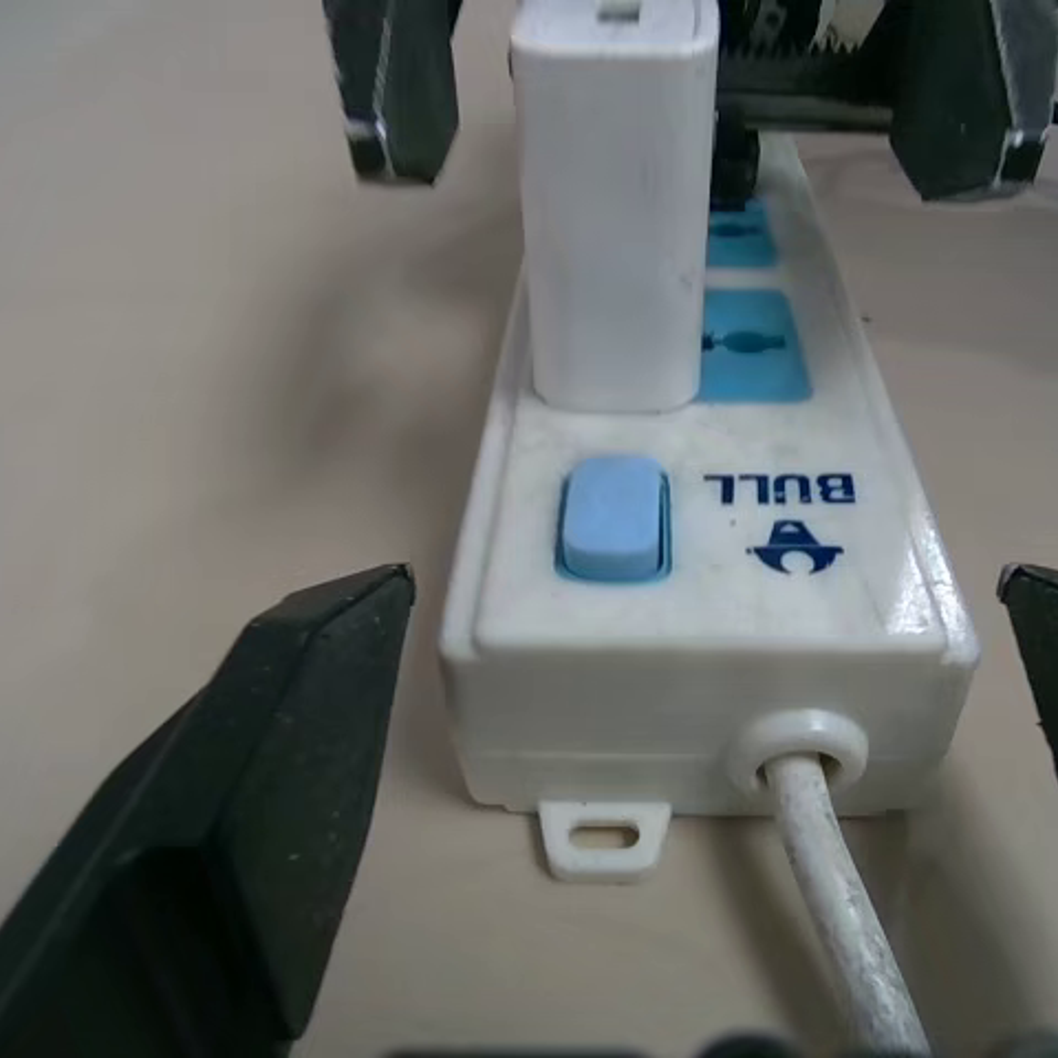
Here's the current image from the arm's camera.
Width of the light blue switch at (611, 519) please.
0.5 inches
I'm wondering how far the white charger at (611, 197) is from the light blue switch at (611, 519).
1.5 inches
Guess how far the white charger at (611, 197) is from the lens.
4.0 inches
